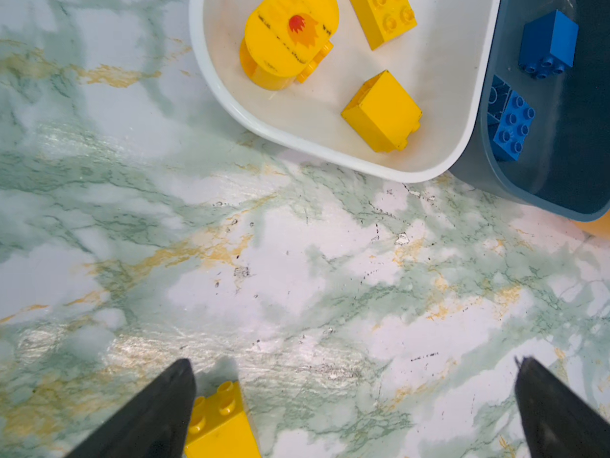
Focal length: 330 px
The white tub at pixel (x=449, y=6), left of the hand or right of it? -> right
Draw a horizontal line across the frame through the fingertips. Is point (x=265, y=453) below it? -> Yes.
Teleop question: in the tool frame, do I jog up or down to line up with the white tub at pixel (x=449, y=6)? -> up
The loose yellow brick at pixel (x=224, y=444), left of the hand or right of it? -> left
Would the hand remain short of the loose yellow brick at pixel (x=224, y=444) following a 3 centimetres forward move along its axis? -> Yes.
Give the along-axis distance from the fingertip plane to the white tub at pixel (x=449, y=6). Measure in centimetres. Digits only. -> 22
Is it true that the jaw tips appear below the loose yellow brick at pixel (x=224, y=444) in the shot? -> No.
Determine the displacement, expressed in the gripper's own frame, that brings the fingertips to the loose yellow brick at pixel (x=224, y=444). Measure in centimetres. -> 7 left, then 11 down, then 4 forward
